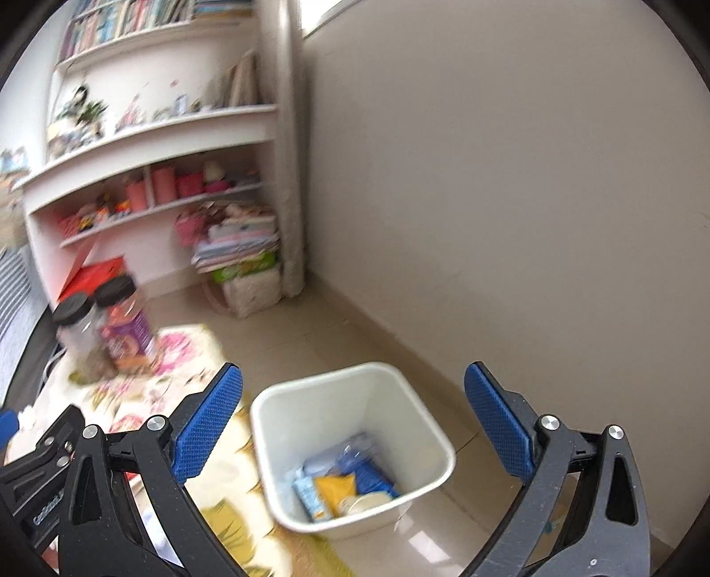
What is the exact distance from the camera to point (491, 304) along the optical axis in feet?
1.530

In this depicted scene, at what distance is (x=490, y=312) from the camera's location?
47.2 centimetres

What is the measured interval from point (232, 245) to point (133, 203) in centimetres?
50.8

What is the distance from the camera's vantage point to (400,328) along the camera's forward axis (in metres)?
0.723

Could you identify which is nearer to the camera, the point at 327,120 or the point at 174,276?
the point at 327,120

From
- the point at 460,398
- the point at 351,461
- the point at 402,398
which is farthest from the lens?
the point at 460,398

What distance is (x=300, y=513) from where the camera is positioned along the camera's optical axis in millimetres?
344

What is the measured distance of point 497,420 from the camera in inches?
2.92

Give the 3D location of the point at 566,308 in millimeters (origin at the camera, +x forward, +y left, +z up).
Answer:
(337, -332, -30)

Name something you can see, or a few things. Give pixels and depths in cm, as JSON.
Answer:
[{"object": "bin", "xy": [437, 437], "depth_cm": 29.3}]

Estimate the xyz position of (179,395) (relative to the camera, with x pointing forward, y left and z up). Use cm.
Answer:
(33.7, 27.4, -16.5)

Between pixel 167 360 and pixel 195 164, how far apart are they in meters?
0.927

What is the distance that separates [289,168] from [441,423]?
0.875m

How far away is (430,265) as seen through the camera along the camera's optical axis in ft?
1.902

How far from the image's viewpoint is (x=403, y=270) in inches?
25.89

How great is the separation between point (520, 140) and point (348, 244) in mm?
595

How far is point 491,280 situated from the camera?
0.454 m

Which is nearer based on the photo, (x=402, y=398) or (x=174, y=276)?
(x=402, y=398)
